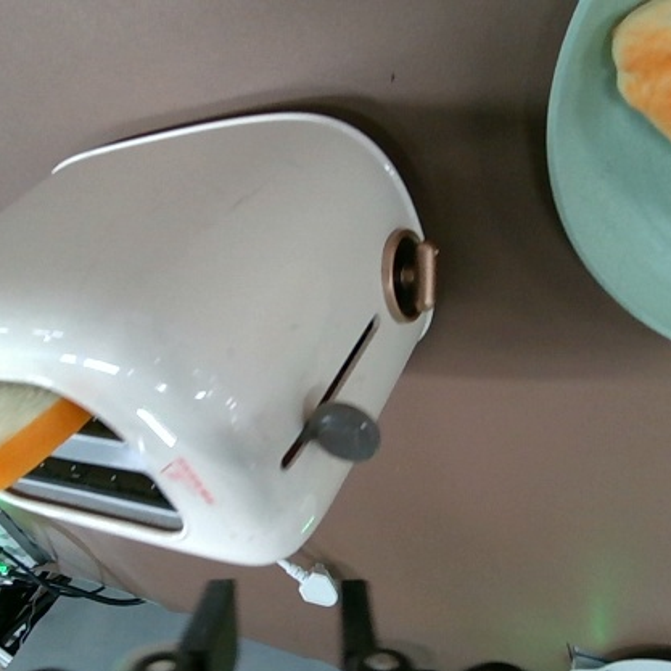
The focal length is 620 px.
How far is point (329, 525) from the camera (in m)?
0.544
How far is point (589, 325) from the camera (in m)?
0.294
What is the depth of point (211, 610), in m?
0.134
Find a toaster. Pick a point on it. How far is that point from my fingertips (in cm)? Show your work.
Where the fingertips would meet: at (290, 600), depth ≈ 15.5 cm
Toaster: at (216, 282), depth ≈ 19.3 cm
Forward = object depth − fingertip depth = 19.3 − 15.5 = 3.8 cm
Right of the fingertips ≈ -2.5 cm
Down from the fingertips ≈ -8.6 cm
Distance = √(forward² + right² + down²) = √(3.8² + (-2.5)² + (-8.6)²) = 9.7 cm
